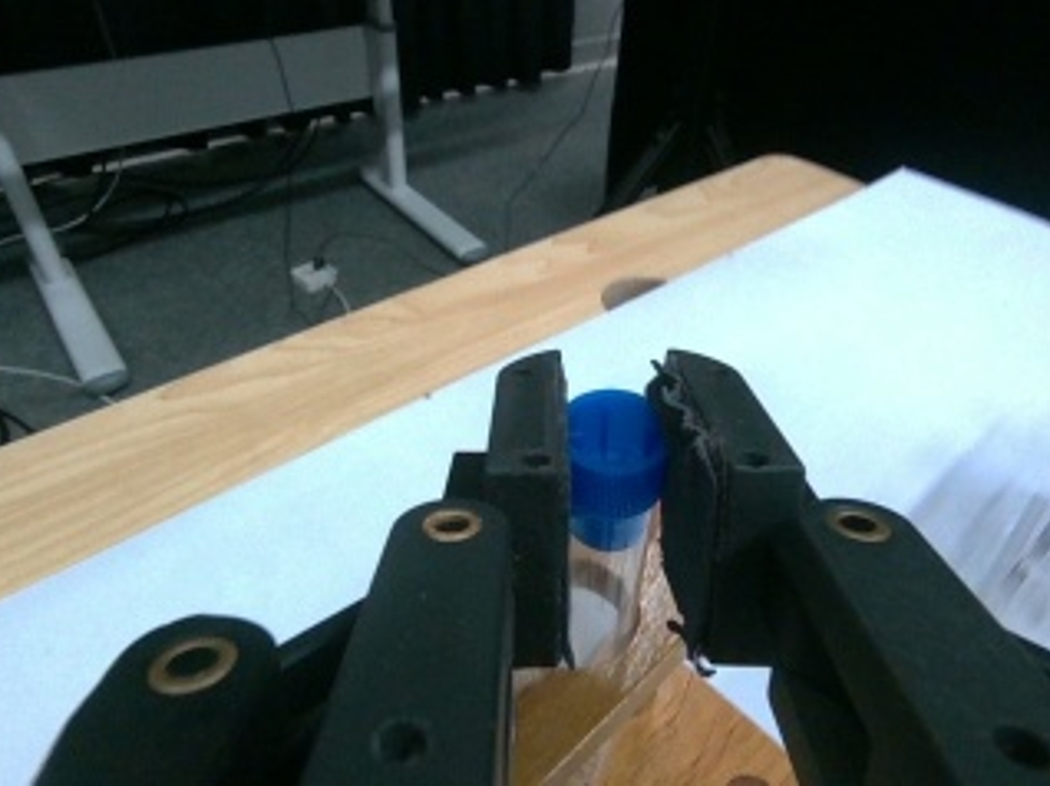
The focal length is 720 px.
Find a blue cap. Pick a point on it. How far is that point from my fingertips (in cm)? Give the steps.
Where the fingertips would meet: at (605, 438), depth ≈ 11.4 cm
Blue cap: at (615, 430), depth ≈ 9.0 cm
Ahead = object depth − fingertip depth = 9.0 − 11.4 = -2.4 cm
Right of the fingertips ≈ -0.1 cm
Down from the fingertips ≈ -0.2 cm
Total distance = √(ahead² + right² + down²) = √((-2.4)² + (-0.1)² + (-0.2)²) = 2.4 cm
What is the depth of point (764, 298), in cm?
36.9
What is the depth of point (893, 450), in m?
0.288
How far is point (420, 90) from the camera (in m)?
2.151
